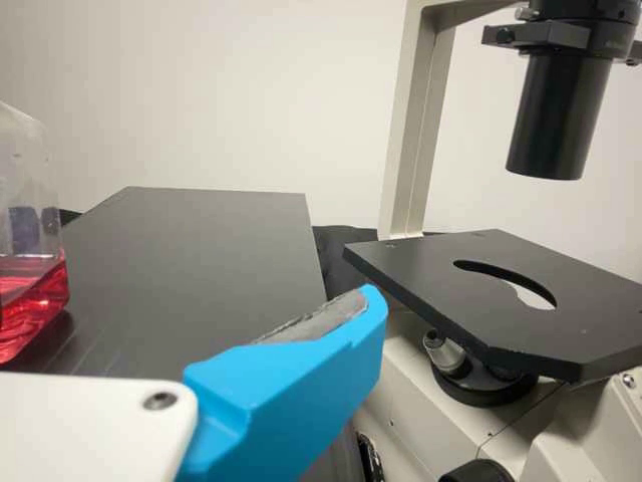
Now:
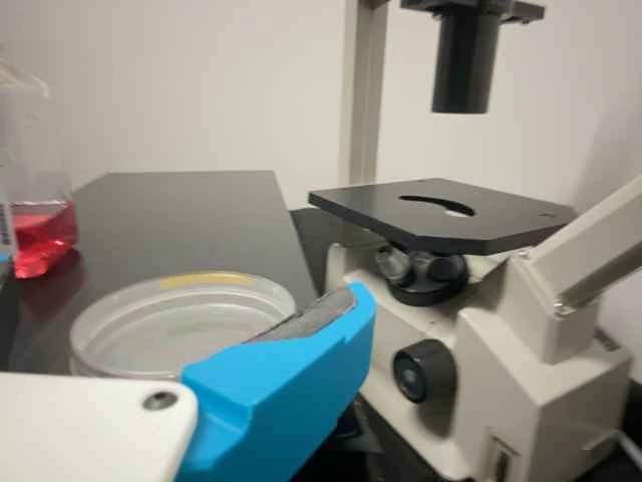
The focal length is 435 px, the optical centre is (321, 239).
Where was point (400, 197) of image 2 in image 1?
[456, 263]
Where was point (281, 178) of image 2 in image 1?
[313, 194]
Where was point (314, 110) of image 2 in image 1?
[353, 125]
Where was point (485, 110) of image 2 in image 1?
[579, 176]
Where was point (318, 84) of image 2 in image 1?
[360, 98]
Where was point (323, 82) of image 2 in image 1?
[365, 96]
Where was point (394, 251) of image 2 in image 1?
[448, 341]
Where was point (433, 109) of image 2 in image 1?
[510, 167]
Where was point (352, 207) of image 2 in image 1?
[395, 277]
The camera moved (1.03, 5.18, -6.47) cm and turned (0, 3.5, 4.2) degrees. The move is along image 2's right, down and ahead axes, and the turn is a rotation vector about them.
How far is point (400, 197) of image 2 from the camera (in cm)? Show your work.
In image 1: (456, 263)
Lens distortion: small
With the camera's turn undone = (456, 263) rotated by (0, -3.5, -4.2) degrees = (429, 254)
Parallax in y = 254 - 197 = 57 px
Pixels from centre = 254 - 239 = 15 px
Depth = (focal length * move down - pixels from centre * move ahead) / parallax = (435 * 5.18 - 15 * (-6.47)) / 57 = (2253.3 - (-97.05)) / 57 = 2350.35 / 57 = 41.2 cm
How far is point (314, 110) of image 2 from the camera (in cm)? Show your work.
In image 1: (353, 125)
Lens distortion: small
With the camera's turn undone = (353, 125) rotated by (0, -3.5, -4.2) degrees = (318, 124)
Parallax in y = 124 - 110 = 14 px
Pixels from centre = 124 - 239 = -115 px
Depth = (focal length * move down - pixels from centre * move ahead) / parallax = (435 * 5.18 - (-115) * (-6.47)) / 14 = (2253.3 - 744.05) / 14 = 1509.25 / 14 = 107.8 cm
